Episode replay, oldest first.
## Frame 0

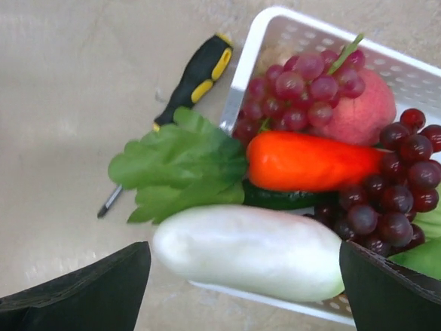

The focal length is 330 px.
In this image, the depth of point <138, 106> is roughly 311 mm.
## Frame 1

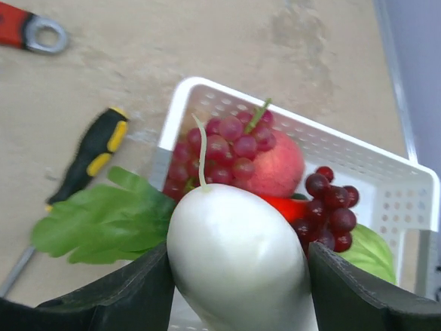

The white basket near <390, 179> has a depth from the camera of 372 mm.
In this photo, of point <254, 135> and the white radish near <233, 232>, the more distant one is point <254, 135>.
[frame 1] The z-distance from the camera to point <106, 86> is 321 mm.
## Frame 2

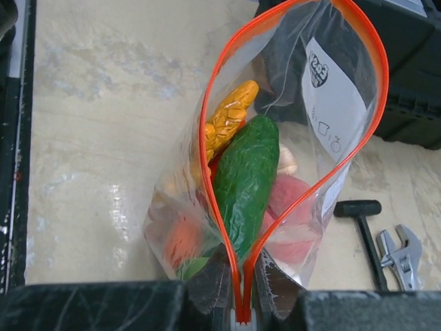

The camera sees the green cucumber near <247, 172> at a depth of 212 mm.
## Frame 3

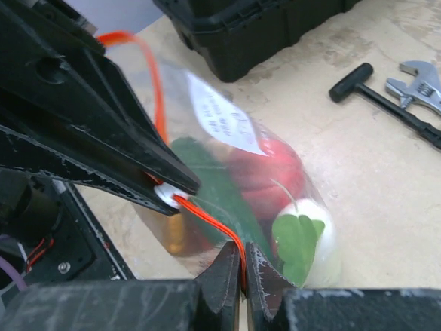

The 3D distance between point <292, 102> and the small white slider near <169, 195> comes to 365 mm.
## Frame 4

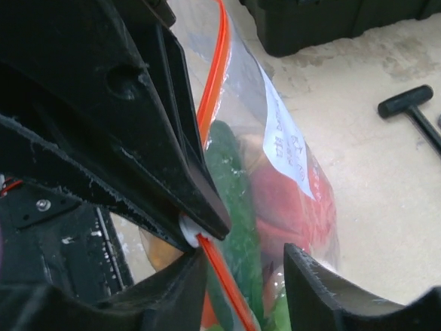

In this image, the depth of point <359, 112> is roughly 412 mm.
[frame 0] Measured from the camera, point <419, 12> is 313 mm away.
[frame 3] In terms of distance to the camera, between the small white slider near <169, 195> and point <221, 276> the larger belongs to the small white slider near <169, 195>.
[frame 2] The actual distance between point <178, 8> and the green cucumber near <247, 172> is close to 407 mm.
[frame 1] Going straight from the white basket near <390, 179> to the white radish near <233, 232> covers 324 mm.
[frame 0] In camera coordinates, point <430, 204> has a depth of 216 mm.
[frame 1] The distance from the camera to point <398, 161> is 323 mm.
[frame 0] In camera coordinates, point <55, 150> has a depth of 312 mm.
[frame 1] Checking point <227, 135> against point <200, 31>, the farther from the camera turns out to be point <200, 31>.
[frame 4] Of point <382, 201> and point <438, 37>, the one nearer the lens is point <382, 201>.
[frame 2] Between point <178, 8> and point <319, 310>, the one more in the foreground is point <319, 310>.
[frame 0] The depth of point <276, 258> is 195 mm.
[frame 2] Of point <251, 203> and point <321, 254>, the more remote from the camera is point <321, 254>.
